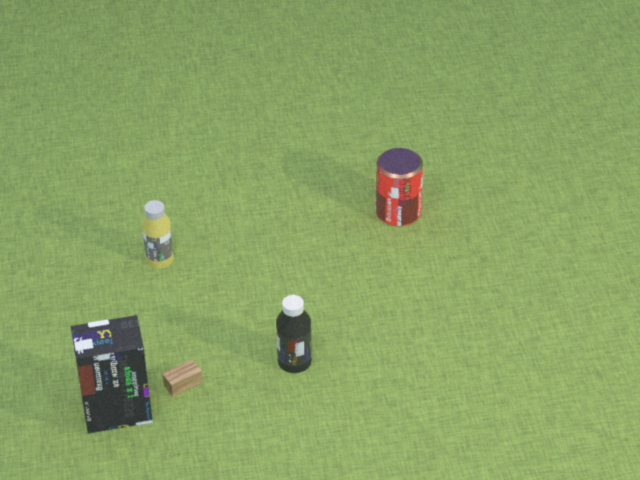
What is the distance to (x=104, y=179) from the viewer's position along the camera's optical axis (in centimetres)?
283.0

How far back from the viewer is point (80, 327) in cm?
236.2

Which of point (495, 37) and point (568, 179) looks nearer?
point (568, 179)

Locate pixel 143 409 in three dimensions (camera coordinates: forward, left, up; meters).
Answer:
(2.418, 0.251, -0.241)

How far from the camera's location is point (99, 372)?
92.42 inches

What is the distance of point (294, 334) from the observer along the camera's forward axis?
245.2cm

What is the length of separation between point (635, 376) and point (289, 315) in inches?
20.41

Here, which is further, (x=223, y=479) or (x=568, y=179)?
(x=568, y=179)

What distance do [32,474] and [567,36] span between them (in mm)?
1324

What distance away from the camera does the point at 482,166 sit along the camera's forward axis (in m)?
2.845

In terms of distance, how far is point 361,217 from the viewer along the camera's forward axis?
9.041ft

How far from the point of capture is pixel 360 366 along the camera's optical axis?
2.518 metres

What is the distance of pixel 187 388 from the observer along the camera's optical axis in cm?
248.4

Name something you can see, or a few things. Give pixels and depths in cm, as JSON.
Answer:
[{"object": "block", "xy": [182, 378], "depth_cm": 246.7}, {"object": "can", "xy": [399, 186], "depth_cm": 267.5}]

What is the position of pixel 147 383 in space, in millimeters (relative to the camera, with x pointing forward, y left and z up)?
(2384, 242, -201)

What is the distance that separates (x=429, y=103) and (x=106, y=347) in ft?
2.909

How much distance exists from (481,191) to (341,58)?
0.429 meters

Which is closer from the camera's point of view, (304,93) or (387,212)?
(387,212)
